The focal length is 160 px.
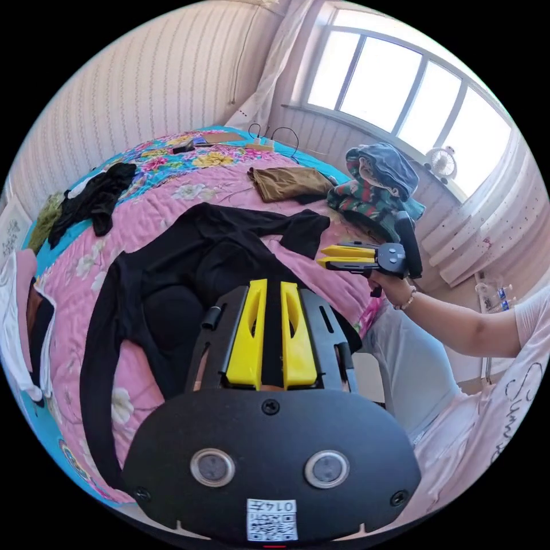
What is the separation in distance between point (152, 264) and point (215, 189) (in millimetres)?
341

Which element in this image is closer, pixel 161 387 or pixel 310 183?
pixel 161 387

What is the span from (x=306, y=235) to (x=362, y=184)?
0.785 feet

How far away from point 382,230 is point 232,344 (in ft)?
1.660

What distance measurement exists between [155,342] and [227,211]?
0.349 meters

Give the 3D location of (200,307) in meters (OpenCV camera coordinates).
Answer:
(-0.139, 0.049, 0.270)

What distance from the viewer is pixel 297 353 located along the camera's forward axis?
70mm

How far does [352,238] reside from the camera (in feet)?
1.556

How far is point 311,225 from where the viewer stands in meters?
0.427

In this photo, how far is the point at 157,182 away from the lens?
54.3 cm

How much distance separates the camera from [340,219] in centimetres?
51.7

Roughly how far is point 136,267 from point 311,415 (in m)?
0.412

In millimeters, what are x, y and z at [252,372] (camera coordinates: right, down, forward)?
(-11, 39, 62)

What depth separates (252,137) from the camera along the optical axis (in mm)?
949

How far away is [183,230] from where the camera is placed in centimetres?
34.5

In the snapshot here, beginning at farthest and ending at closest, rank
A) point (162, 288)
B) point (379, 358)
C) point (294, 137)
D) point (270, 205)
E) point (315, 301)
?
point (294, 137) > point (270, 205) > point (379, 358) > point (162, 288) > point (315, 301)

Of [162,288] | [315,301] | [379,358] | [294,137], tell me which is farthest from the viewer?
[294,137]

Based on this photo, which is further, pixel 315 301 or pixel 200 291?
pixel 200 291

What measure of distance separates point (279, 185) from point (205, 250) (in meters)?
0.367

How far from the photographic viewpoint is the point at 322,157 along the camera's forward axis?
1.381 meters

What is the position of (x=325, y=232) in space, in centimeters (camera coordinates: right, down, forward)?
(14.2, -14.4, 45.9)

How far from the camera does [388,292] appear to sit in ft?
0.841

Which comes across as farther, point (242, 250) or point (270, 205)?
point (270, 205)
